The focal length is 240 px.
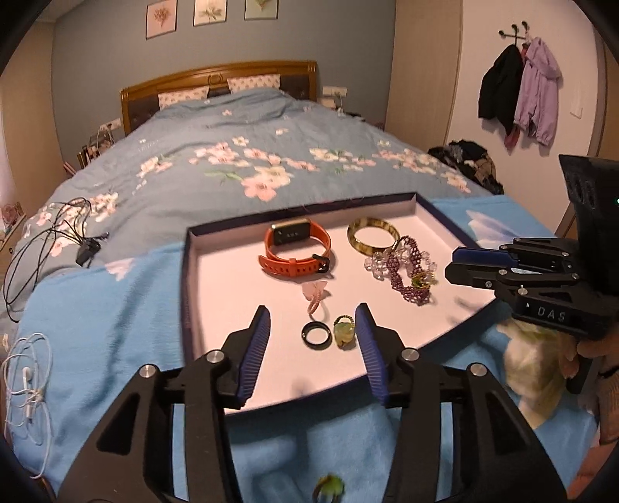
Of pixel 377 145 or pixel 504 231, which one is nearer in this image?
pixel 504 231

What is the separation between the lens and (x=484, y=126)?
121.6cm

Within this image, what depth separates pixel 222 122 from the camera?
102.6 cm

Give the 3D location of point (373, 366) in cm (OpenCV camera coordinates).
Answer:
(2.3, 4.3, 7.9)

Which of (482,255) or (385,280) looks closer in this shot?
(482,255)

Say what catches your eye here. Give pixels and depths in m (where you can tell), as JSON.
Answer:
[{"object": "orange watch", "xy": [296, 252]}, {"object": "green bead ring", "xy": [344, 333]}, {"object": "purple beaded bracelet", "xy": [408, 271]}, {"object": "shallow tray", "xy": [187, 294], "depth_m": 0.170}, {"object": "bangle", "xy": [373, 235]}, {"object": "black ring", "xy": [317, 335]}]

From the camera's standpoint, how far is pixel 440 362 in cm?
15.5

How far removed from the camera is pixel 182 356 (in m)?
0.122

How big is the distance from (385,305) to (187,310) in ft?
0.537

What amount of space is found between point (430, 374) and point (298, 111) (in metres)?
1.747

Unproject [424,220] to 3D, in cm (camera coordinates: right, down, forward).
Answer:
(15.5, -4.0, 30.0)

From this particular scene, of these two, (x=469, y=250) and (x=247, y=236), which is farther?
(x=247, y=236)

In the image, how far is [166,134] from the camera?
940mm

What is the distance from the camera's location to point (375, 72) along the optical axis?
189.5cm

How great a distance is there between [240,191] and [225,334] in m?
0.333

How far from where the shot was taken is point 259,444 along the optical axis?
10.9cm

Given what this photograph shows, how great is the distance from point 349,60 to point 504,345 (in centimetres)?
251.3

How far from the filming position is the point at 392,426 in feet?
0.394
